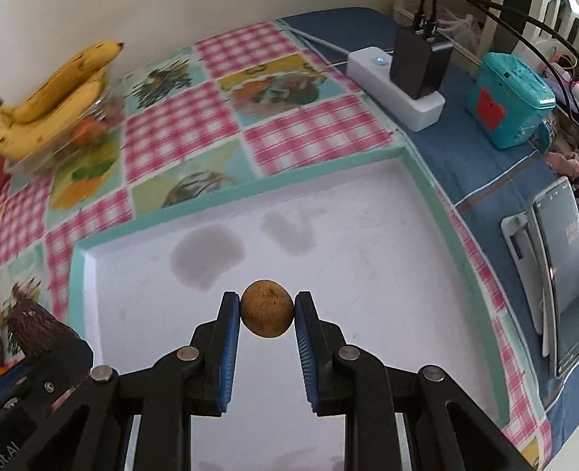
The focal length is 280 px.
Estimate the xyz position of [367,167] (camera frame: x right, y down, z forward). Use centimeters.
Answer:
(6.4, -5.5, 21.9)

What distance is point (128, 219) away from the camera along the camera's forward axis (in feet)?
0.75

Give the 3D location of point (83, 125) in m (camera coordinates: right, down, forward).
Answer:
(-0.227, -0.122, 0.235)

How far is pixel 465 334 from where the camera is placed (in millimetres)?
174

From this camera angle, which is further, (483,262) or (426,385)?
(483,262)

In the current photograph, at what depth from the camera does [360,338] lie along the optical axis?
0.596ft

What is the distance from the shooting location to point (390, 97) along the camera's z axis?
0.25 metres

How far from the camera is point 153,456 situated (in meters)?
0.04

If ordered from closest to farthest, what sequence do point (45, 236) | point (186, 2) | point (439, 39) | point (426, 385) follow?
point (426, 385)
point (439, 39)
point (45, 236)
point (186, 2)

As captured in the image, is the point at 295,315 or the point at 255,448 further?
the point at 255,448

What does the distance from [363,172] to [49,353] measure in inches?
9.57

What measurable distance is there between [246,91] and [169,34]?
20.0cm

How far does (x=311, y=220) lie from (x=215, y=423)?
0.17 m

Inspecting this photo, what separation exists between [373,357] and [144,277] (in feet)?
0.64

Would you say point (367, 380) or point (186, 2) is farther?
point (186, 2)

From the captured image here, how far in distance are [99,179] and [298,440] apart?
304mm

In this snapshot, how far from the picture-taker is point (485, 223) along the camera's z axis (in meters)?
0.21

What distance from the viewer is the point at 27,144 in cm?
21.2

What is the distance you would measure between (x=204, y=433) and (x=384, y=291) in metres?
0.17

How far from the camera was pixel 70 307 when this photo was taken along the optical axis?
0.17 meters

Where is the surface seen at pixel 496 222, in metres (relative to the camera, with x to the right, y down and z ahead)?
(0.192, -0.010, 0.209)

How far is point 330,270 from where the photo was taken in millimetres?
202

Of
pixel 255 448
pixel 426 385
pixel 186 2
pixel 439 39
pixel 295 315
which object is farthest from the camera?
pixel 186 2
